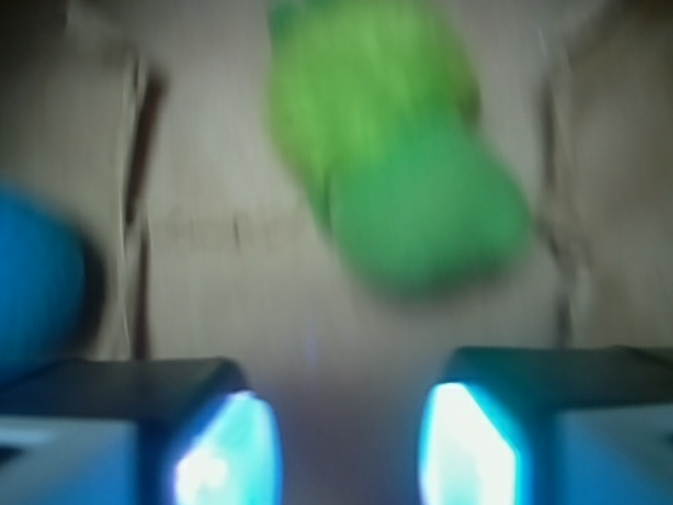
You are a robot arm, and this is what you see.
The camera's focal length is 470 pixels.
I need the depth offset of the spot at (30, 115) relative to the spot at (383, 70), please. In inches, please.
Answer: About 1.1 in.
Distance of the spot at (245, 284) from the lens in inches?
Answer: Approximately 4.6 in.
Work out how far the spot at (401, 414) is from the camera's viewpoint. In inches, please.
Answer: Maybe 4.5 in.
